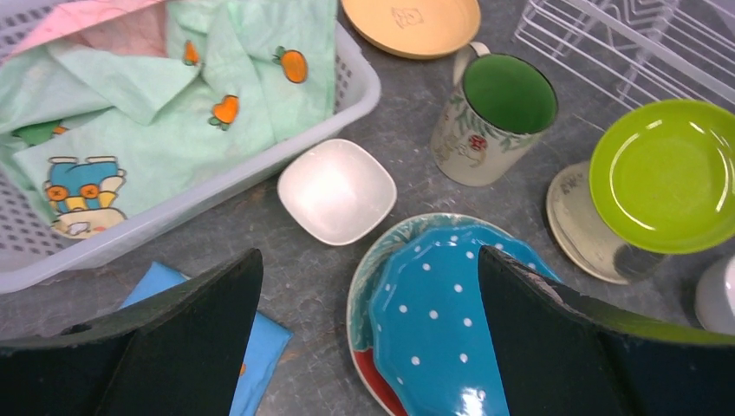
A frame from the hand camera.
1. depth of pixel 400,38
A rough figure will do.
52 centimeters
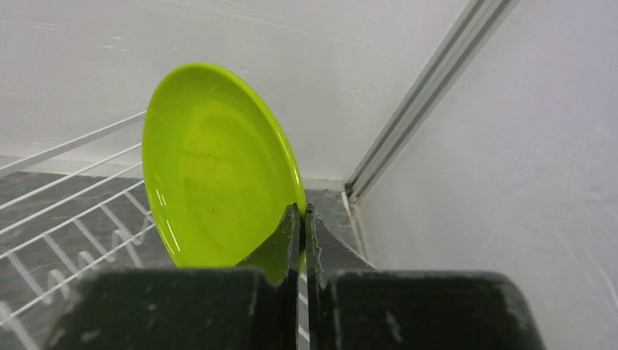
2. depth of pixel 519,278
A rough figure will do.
28 centimeters
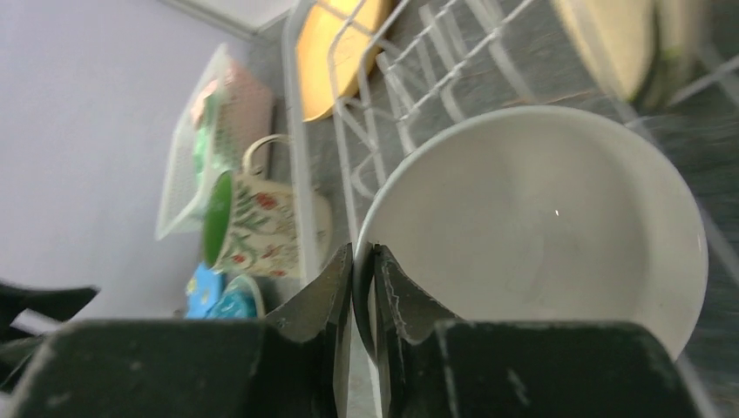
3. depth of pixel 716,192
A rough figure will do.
16 centimeters
